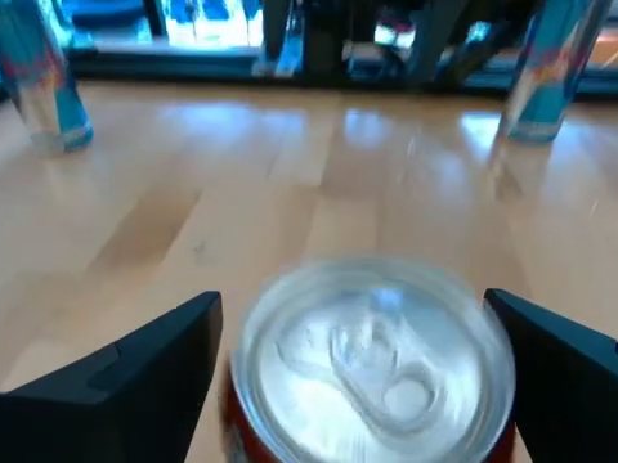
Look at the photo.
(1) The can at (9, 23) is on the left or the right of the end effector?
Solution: Left
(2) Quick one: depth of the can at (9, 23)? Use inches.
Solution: 12.4 inches
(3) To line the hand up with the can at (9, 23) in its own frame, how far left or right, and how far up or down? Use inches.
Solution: Left 9.3 inches; up 4.0 inches
